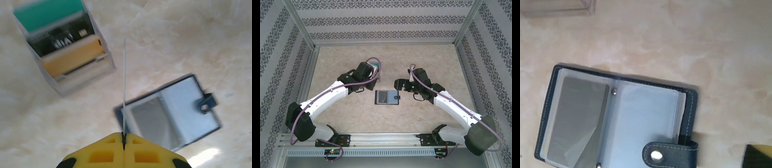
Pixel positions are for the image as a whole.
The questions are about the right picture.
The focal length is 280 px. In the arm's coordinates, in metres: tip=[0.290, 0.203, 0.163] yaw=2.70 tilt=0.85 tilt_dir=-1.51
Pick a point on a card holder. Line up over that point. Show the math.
Card holder: at (616, 139)
Spot straight below the gripper: (703, 140)
Error right in the picture ≈ -0.076 m
Error up in the picture ≈ 0.002 m
Picture right, in the arm's axes = (cos(yaw), sin(yaw)) = (cos(2.70), sin(2.70)) = (-0.904, 0.427)
Picture up, in the arm's axes = (-sin(yaw), cos(yaw)) = (-0.427, -0.904)
Move = error right · picture right + error up · picture up = -0.076 · (-0.904, 0.427) + 0.002 · (-0.427, -0.904) = (0.068, -0.034) m
New position = tip + move = (0.290, 0.203) + (0.068, -0.034) = (0.358, 0.169) m
Distance to move = √(0.068² + (-0.034)²) = 0.076 m
Lined up before the move (within 0.02 m)? 0.076 ≥ 0.02, so no
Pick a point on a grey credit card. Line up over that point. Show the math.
Grey credit card: at (574, 121)
Spot straight below the gripper: (703, 140)
Error right in the picture ≈ -0.120 m
Error up in the picture ≈ 0.017 m
Picture right, in the arm's axes = (cos(yaw), sin(yaw)) = (cos(2.70), sin(2.70)) = (-0.904, 0.427)
Picture up, in the arm's axes = (-sin(yaw), cos(yaw)) = (-0.427, -0.904)
Move = error right · picture right + error up · picture up = -0.120 · (-0.904, 0.427) + 0.017 · (-0.427, -0.904) = (0.101, -0.067) m
New position = tip + move = (0.290, 0.203) + (0.101, -0.067) = (0.391, 0.136) m
Distance to move = √(0.101² + (-0.067)²) = 0.121 m
Lined up before the move (within 0.02 m)? 0.121 ≥ 0.02, so no
